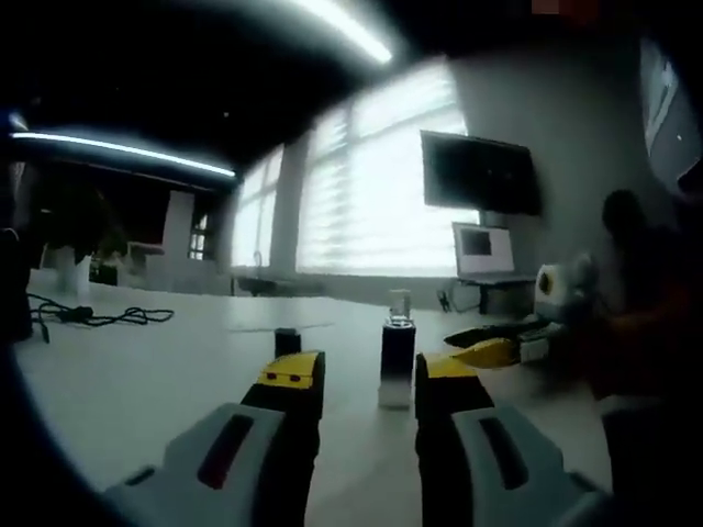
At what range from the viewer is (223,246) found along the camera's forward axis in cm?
408.8

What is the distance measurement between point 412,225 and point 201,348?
1401mm

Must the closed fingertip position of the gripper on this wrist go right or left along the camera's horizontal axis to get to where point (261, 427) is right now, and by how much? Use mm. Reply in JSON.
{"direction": "left", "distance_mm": 26}

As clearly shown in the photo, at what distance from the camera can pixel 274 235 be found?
2730mm

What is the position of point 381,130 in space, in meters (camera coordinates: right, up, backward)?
(0.199, 1.057, -1.793)

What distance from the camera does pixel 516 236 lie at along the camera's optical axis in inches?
39.15

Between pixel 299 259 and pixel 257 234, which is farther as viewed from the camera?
pixel 257 234

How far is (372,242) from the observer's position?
1717 mm

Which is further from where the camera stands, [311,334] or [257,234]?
[257,234]

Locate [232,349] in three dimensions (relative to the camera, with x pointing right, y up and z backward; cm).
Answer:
(-21.1, -16.1, -32.4)

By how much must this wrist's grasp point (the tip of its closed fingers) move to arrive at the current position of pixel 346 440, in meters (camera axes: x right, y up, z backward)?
(-0.007, -0.099, -0.017)

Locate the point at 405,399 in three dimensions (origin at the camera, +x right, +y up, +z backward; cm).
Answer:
(4.6, -14.0, -18.9)

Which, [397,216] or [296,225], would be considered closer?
[397,216]

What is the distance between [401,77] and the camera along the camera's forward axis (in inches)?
67.44

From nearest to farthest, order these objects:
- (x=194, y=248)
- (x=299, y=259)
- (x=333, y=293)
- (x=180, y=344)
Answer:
(x=180, y=344) → (x=333, y=293) → (x=299, y=259) → (x=194, y=248)

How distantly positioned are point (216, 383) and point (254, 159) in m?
4.219

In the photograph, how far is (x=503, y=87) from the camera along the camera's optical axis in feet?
3.436

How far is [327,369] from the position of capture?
0.990ft

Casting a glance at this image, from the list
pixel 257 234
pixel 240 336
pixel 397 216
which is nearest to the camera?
pixel 240 336

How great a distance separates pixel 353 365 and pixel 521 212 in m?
1.005

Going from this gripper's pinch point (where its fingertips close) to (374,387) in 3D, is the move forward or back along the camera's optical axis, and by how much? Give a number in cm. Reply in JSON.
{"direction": "forward", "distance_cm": 12.5}

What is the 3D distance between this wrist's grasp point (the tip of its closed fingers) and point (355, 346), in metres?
0.331

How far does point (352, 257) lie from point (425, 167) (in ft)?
3.453

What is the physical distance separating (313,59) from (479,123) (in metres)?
1.894

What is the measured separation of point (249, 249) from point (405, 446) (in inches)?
135.43

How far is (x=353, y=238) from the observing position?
185.7 centimetres

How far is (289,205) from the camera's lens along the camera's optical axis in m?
2.581
